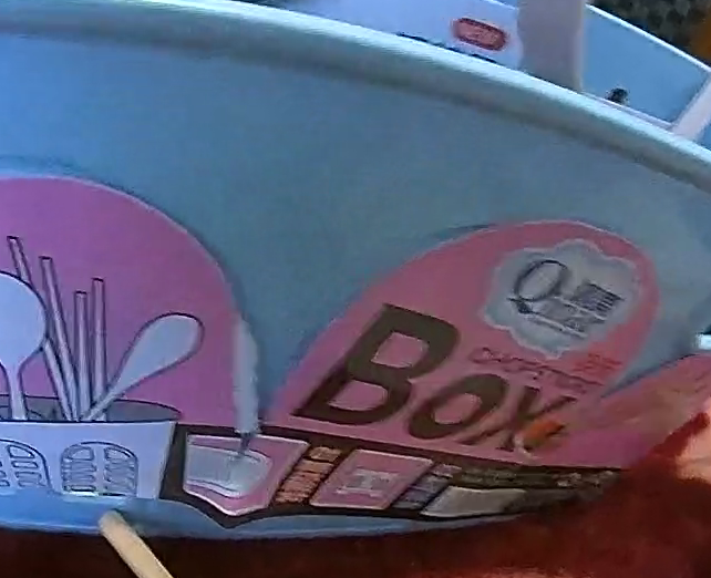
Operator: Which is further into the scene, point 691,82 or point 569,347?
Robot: point 691,82
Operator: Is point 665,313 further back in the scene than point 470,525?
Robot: nope
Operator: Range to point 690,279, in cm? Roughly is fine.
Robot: 10 cm
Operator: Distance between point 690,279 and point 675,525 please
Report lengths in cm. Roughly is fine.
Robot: 11 cm
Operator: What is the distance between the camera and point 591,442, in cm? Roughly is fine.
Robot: 14 cm
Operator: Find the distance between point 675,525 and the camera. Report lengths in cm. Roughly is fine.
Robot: 18 cm
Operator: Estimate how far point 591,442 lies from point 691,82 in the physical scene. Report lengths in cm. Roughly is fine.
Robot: 9 cm
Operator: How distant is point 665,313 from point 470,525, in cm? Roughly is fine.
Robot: 7 cm
